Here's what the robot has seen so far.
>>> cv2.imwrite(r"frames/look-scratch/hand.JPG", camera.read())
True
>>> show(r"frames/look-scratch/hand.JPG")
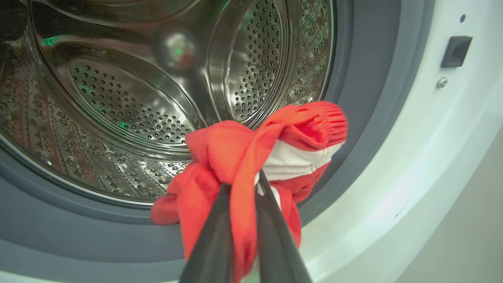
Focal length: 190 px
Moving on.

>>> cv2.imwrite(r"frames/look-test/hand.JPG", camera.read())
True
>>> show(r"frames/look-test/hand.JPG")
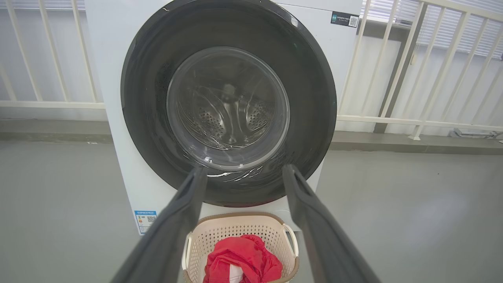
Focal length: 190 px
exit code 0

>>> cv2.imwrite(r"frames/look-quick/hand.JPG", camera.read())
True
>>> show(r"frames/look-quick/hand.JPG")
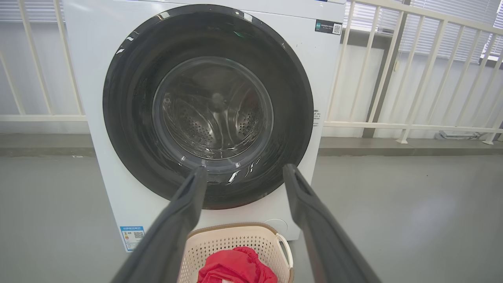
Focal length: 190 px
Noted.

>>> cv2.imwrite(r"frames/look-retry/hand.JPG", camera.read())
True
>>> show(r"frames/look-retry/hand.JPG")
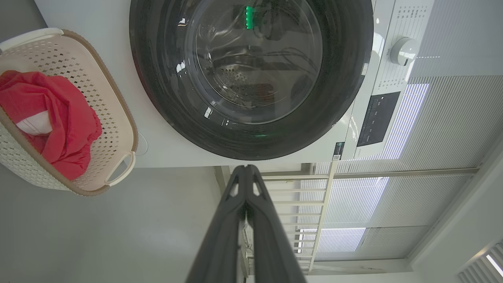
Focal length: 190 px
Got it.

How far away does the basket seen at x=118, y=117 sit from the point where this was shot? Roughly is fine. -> 20in
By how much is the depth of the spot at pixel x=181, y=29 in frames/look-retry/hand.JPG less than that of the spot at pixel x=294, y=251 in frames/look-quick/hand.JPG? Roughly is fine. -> 12in
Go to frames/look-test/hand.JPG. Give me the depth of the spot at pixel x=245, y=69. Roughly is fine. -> 19in
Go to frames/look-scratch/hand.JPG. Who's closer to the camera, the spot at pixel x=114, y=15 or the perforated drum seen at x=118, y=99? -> the spot at pixel x=114, y=15
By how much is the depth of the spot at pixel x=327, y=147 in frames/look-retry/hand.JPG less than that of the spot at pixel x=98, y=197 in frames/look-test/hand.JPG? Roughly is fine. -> 12in
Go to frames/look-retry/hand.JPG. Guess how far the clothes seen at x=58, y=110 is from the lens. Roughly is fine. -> 13in
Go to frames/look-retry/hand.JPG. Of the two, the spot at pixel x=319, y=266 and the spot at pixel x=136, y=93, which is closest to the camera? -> the spot at pixel x=136, y=93
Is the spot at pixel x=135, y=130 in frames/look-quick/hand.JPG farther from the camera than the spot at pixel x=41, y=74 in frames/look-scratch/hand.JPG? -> yes
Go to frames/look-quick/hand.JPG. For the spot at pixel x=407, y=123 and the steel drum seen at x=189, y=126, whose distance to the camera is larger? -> the spot at pixel x=407, y=123
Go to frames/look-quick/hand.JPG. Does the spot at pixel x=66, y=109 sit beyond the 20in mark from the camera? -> yes
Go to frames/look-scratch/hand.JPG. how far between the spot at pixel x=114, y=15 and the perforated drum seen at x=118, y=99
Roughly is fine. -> 6in
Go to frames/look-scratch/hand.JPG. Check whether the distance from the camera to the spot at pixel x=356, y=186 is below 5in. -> no
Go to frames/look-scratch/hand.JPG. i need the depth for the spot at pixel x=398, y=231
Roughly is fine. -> 8in
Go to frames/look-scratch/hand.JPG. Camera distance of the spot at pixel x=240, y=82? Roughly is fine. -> 17in
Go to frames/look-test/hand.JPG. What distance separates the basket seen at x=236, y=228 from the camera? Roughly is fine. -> 26in
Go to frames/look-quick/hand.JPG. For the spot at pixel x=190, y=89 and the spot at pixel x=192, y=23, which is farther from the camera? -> the spot at pixel x=190, y=89
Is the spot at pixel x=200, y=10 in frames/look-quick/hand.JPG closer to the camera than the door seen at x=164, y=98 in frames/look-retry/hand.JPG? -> yes
